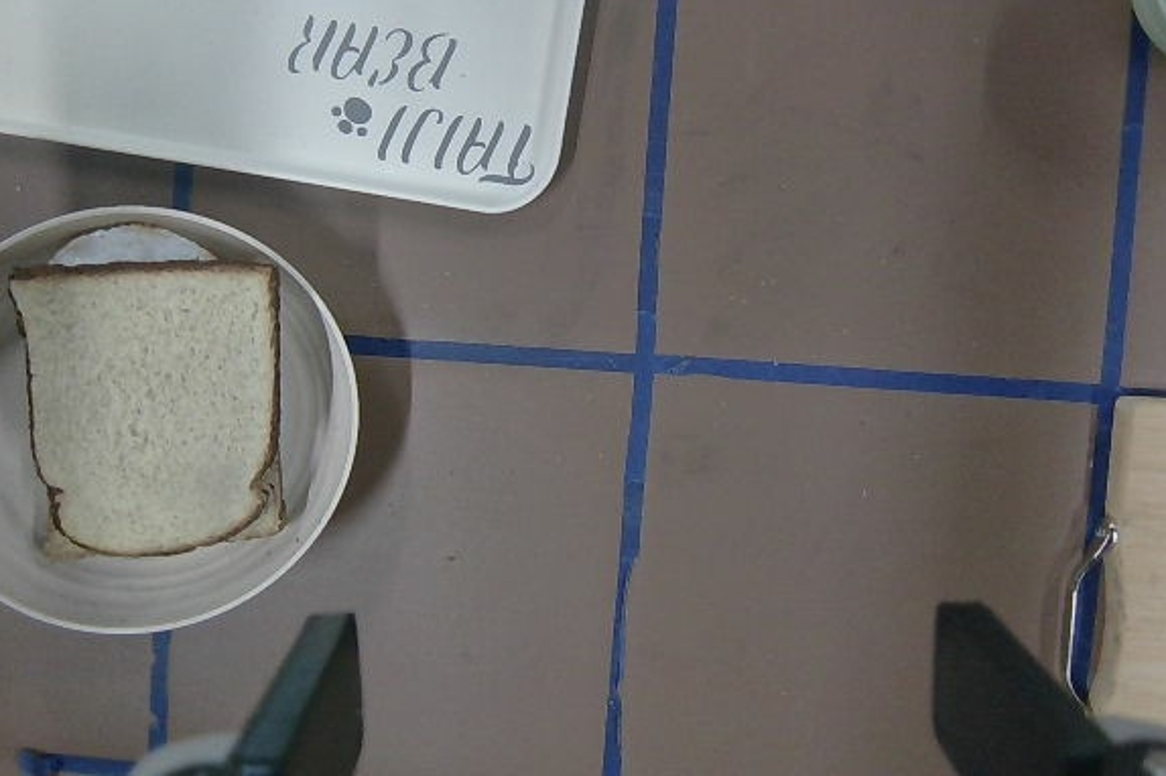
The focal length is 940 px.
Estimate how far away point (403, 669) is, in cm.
50.0
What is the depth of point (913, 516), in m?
0.487
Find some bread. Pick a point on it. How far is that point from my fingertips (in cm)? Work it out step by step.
Where the fingertips would meet: pixel (640, 628), depth ≈ 16.0 cm
Bread: pixel (149, 354), depth ≈ 44.4 cm
Ahead = object depth − fingertip depth = 44.4 − 16.0 = 28.4 cm
Right of the fingertips ≈ -21.0 cm
Down from the fingertips ≈ -2.7 cm
Straight-line distance = √(ahead² + right² + down²) = √(28.4² + (-21.0)² + (-2.7)²) = 35.4 cm
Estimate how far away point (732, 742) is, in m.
0.496
